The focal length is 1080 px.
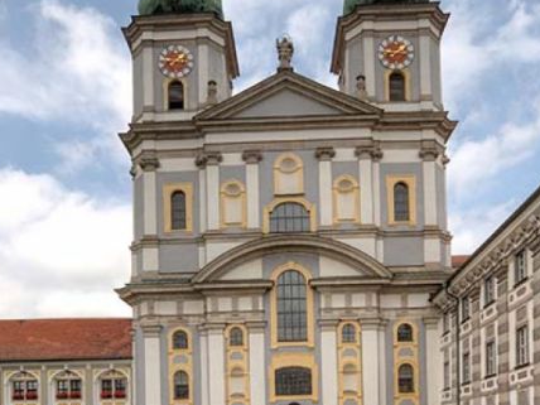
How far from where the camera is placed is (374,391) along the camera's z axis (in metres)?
58.9

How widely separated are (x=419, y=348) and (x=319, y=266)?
7119mm

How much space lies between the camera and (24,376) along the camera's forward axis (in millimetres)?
66907

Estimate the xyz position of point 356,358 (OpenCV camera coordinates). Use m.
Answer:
(4.71, 8.52, 59.31)

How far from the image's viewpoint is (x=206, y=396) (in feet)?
193

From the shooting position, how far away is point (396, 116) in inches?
2438

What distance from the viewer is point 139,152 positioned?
62648mm

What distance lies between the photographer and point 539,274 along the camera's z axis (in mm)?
36911

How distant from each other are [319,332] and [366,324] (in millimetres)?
2578

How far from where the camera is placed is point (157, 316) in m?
60.0

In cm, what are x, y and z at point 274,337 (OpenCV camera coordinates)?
(24, 737, 5940)

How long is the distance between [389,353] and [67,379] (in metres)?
20.4

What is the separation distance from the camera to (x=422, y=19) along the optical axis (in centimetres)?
6315

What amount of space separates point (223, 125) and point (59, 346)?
18354 millimetres

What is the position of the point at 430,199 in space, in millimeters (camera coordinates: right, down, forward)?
(9111, -146, 61453)

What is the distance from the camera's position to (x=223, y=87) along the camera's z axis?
2558 inches

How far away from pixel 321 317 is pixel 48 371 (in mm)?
18510

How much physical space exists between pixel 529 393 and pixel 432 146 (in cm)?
2532
